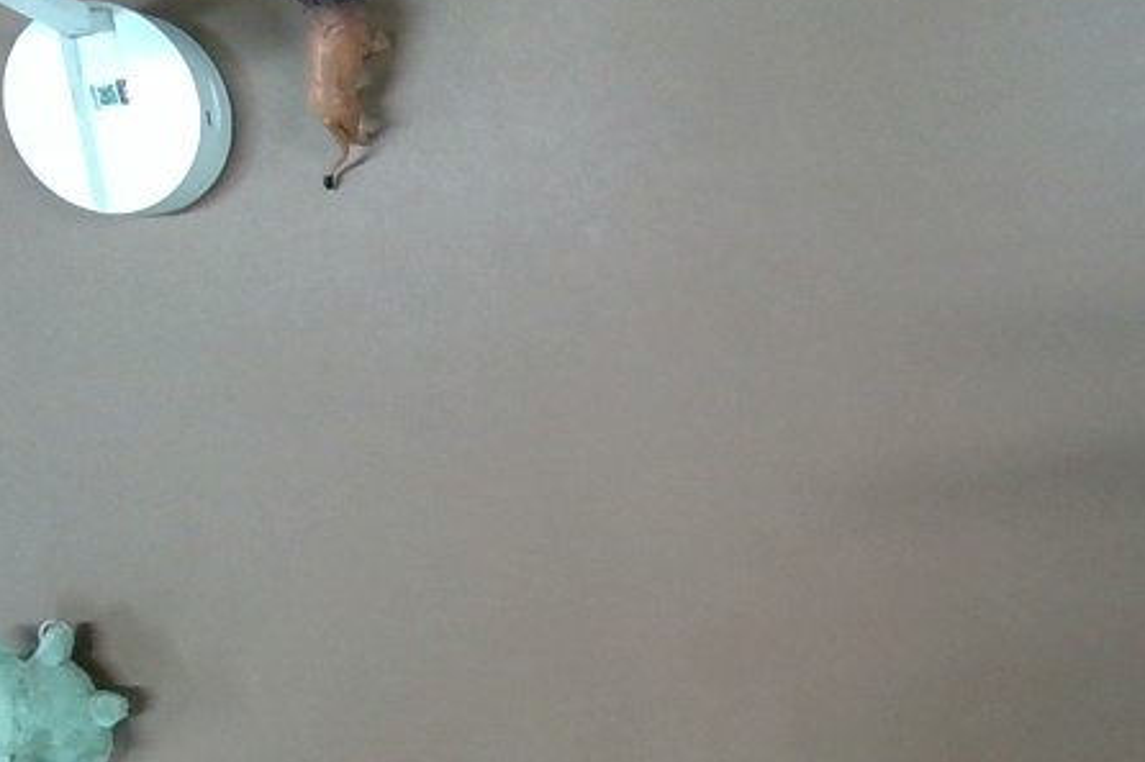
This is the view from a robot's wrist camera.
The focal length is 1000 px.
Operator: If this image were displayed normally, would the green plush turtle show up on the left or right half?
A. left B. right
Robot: A. left
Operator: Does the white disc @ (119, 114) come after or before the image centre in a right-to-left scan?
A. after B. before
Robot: A. after
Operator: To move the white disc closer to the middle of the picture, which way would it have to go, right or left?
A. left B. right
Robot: B. right
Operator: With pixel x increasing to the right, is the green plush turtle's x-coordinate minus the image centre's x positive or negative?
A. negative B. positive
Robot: A. negative
